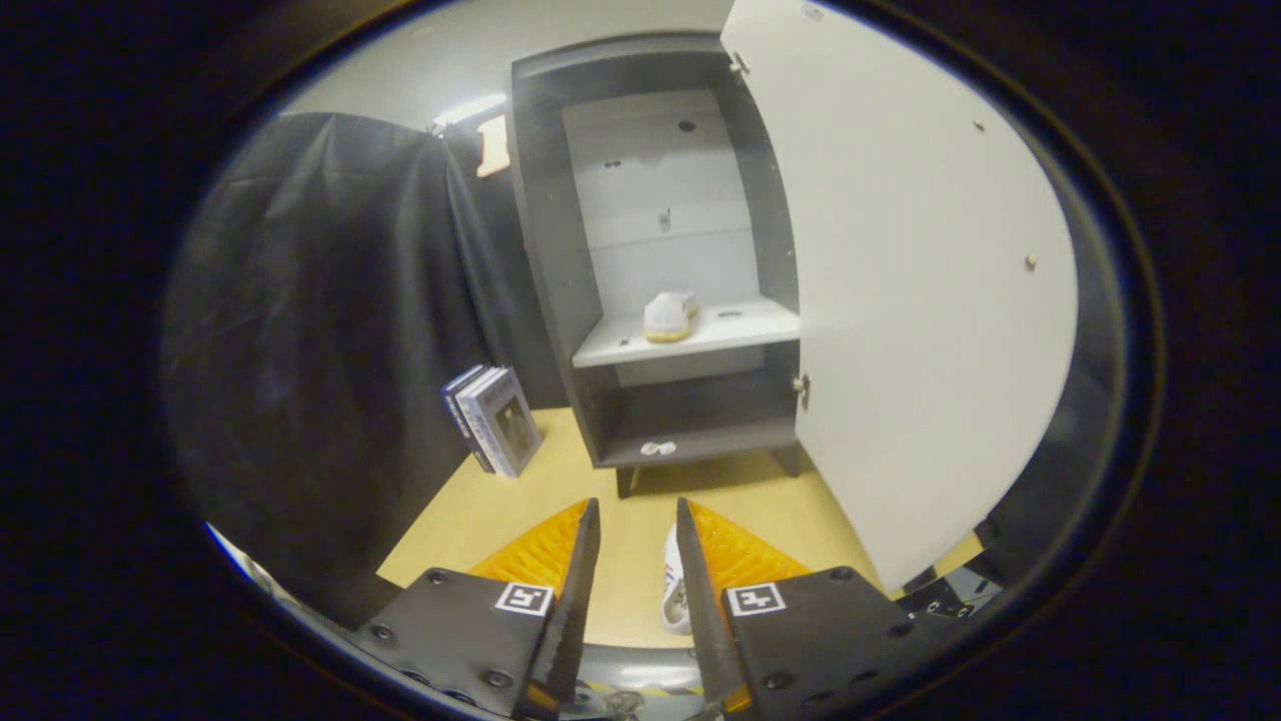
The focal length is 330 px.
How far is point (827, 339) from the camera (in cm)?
36.0
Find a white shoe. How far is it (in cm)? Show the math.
Position in the image: (674, 306)
Edge pixels: (644, 316), (693, 316)
Apparent span = 693 - 644 = 49 px
Actual span: about 6.8 cm
Depth = focal length * actual span / apparent span = 330 * 6.8 / 49 = 45.8 cm
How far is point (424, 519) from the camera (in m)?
0.584
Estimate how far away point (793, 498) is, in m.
0.522
